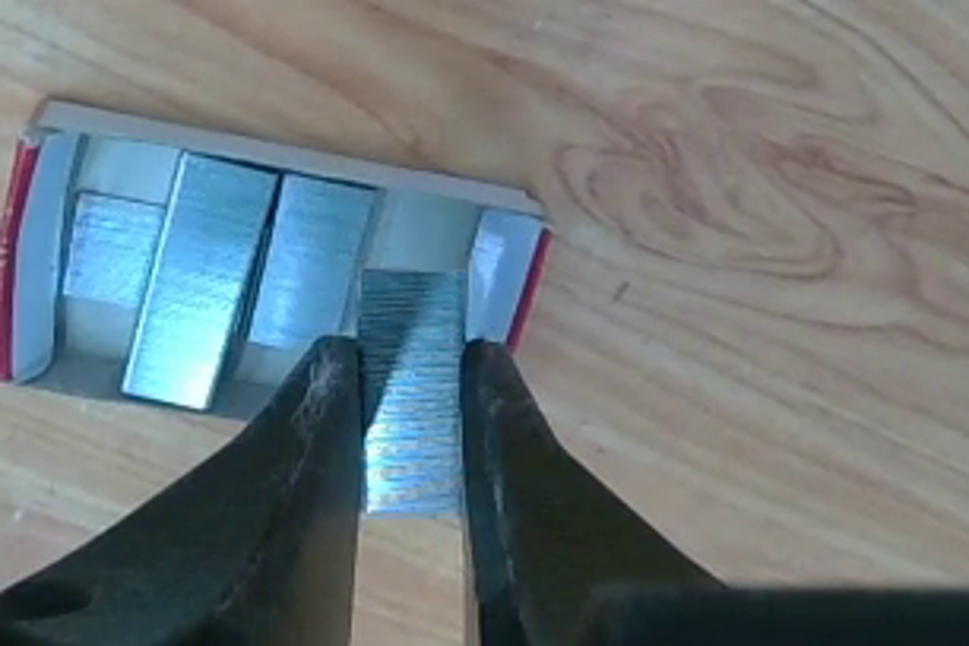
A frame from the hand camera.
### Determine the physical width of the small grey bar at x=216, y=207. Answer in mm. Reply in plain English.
The small grey bar at x=216, y=207 is approximately 12mm in width.

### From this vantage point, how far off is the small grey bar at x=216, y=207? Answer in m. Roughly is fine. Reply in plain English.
From the lens, the small grey bar at x=216, y=207 is about 0.16m away.

